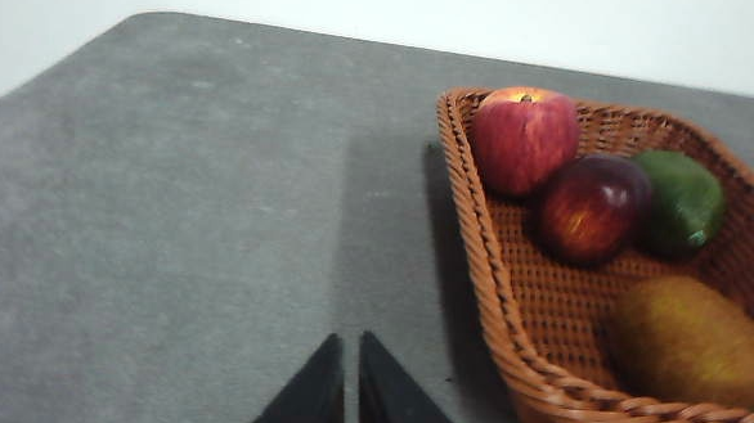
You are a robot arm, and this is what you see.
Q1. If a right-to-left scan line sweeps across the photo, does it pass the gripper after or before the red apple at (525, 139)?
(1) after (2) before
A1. 1

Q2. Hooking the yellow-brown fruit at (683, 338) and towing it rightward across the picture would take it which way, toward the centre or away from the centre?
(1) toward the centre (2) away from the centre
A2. 2

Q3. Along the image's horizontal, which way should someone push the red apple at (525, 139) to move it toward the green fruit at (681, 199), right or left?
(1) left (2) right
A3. 2

